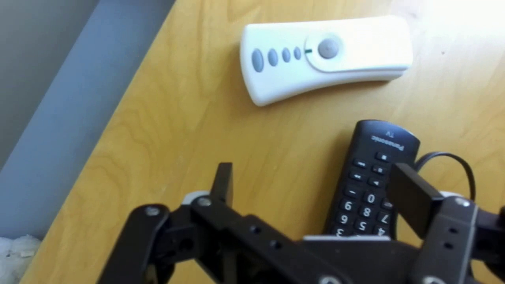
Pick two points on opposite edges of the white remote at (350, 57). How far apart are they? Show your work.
True size ~ 13.0 cm
Edge pixels: (241, 66), (412, 52)
Size in pixels = sqrt((412 - 241)**2 + (66 - 52)**2) = 172 px
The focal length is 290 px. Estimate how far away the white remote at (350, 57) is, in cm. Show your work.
Distance = focal length * true size / size in pixels = 290 * 13.0 / 172 = 21.9 cm
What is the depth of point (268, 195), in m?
0.239
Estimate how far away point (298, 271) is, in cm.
7.2
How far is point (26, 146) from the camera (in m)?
0.482
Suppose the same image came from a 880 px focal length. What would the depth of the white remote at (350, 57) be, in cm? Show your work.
Distance = focal length * true size / size in pixels = 880 * 13.0 / 172 = 66.5 cm
